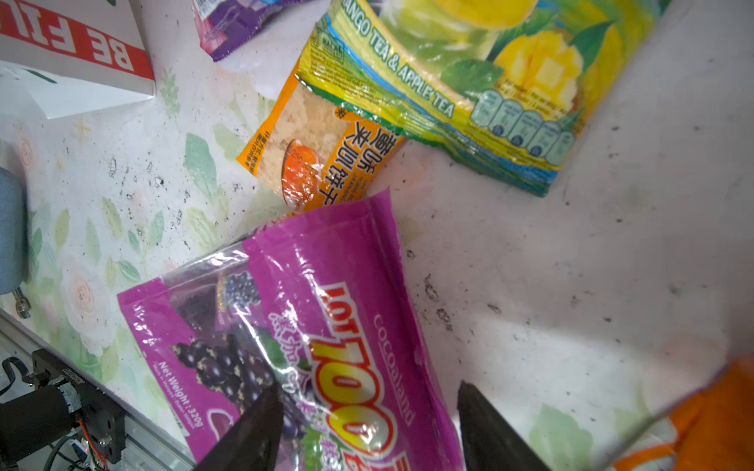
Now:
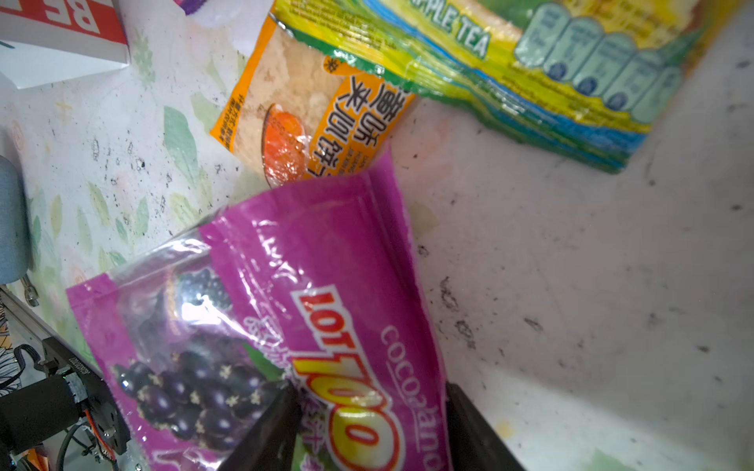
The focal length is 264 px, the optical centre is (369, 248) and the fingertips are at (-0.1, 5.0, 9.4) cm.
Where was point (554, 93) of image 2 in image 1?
[497, 143]
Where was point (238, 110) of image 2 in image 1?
[264, 143]
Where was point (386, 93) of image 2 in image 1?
[382, 135]
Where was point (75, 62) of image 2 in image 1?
[109, 94]
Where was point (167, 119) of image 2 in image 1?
[188, 144]
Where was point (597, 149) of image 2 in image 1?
[528, 180]
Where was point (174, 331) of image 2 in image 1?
[220, 320]
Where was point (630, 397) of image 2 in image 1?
[563, 360]
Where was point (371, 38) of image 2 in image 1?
[371, 96]
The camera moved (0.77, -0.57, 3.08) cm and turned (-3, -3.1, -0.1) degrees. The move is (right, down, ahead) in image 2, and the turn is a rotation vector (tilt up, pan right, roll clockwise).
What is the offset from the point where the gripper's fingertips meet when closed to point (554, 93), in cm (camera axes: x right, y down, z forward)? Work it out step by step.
Same point in image 1: (497, 143)
Lens distortion: small
Without the rotation = (497, 143) rotated by (3, 3.1, 0.1) degrees = (519, 124)
Disparity in x = 519 - 554 = -35 px
Pixels from centre = 519 - 369 = 150 px
Depth = (focal length * move right - pixels from centre * move ahead) / disparity = (264 * 0.77 - 150 * 3.08) / (-35) = (203.28 - 462) / (-35) = -258.72 / (-35) = 7.4 cm
Right of the camera: about 5.2 cm
Down from the camera: about -4.1 cm
Offset = (right, down, depth) - fingertips = (5.2, -4.1, 7.4) - (-0.1, 5.0, 9.4) = (5.3, -9.1, -2.0) cm
Would closing now pinch that exact spot? no
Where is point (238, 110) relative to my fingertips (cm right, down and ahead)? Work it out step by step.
Same point in image 1: (264, 143)
Lens distortion: small
Without the rotation = (264, 143) rotated by (3, 3.1, 0.1) degrees = (278, 129)
Disparity in x = 278 - 238 = 40 px
Pixels from centre = 278 - 369 = -91 px
Depth = (focal length * move right - pixels from centre * move ahead) / disparity = (264 * 0.77 - (-91) * 3.08) / 40 = (203.28 - (-280.28)) / 40 = 483.56 / 40 = 12.1 cm
Right of the camera: about -6.0 cm
Down from the camera: about -6.0 cm
Offset = (right, down, depth) - fingertips = (-6.0, -6.0, 12.1) - (-0.1, 5.0, 9.4) = (-5.9, -11.0, 2.7) cm
Would closing now pinch that exact spot? no
